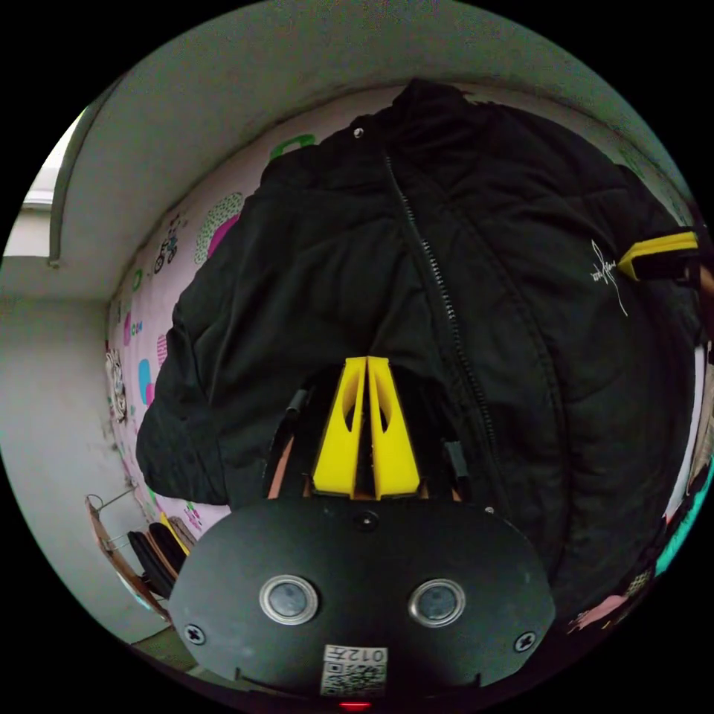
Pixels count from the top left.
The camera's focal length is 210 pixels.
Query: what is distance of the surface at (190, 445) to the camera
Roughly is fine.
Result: 0.20 m
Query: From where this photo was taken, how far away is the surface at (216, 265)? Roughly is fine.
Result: 0.17 m
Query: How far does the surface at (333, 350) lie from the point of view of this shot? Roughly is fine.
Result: 0.15 m
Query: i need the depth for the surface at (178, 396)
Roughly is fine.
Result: 0.19 m
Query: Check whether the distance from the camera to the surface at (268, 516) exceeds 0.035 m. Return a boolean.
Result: True
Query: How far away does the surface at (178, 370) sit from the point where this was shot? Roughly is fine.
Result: 0.19 m
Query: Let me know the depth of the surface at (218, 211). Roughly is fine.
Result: 0.24 m
